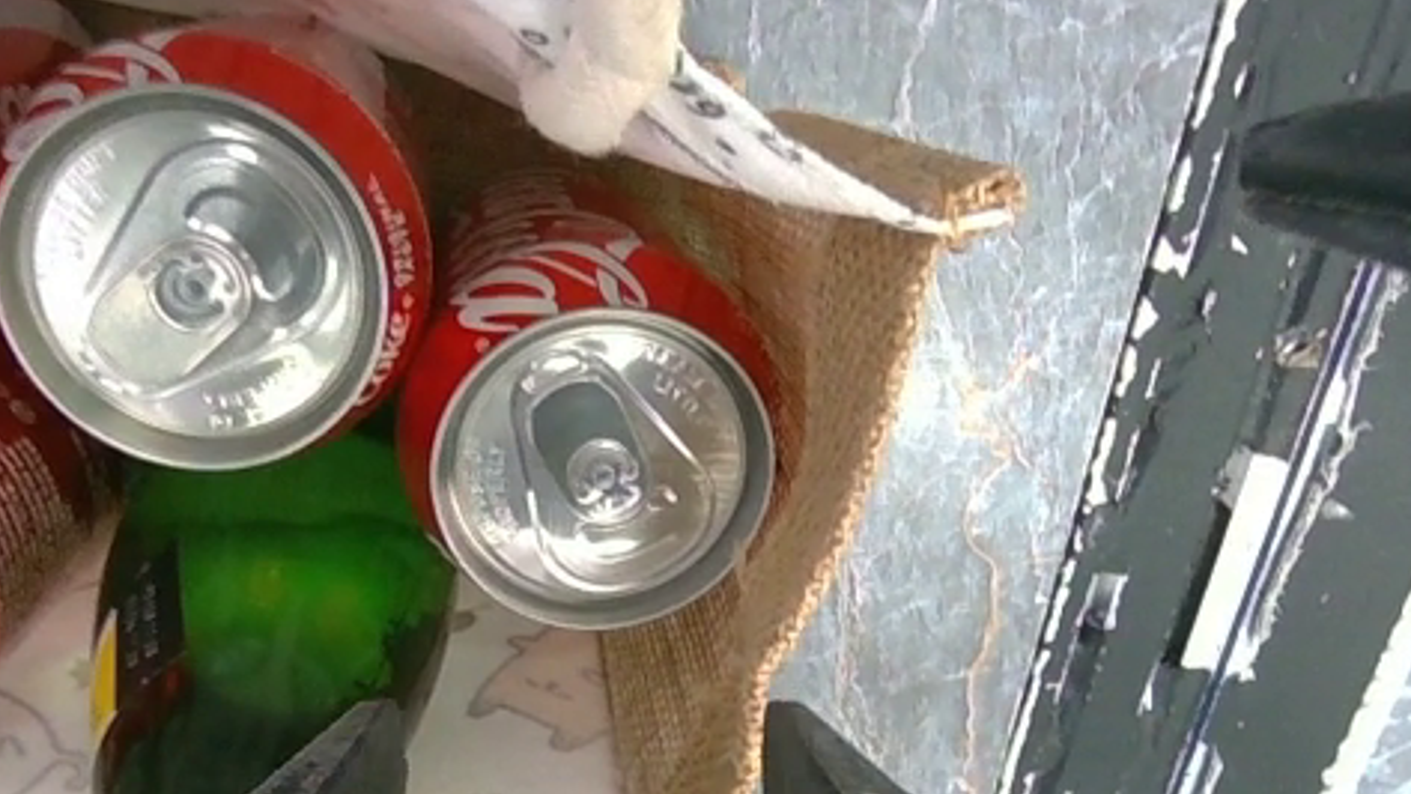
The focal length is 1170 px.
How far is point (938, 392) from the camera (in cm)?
30.9
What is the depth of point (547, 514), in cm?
18.3
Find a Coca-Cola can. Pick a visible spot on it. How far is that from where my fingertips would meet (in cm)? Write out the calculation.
Where the fingertips would meet: pixel (578, 716), depth: about 14.9 cm
Coca-Cola can: pixel (210, 252), depth: about 15.9 cm
Ahead = object depth - fingertip depth = 15.9 - 14.9 = 1.0 cm
Right of the fingertips: about -5.1 cm
Down from the fingertips: about -6.2 cm
Distance = sqrt(ahead^2 + right^2 + down^2) = sqrt(1.0^2 + (-5.1)^2 + (-6.2)^2) = 8.1 cm
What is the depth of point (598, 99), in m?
0.128
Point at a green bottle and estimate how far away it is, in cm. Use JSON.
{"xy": [275, 595], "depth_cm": 18.9}
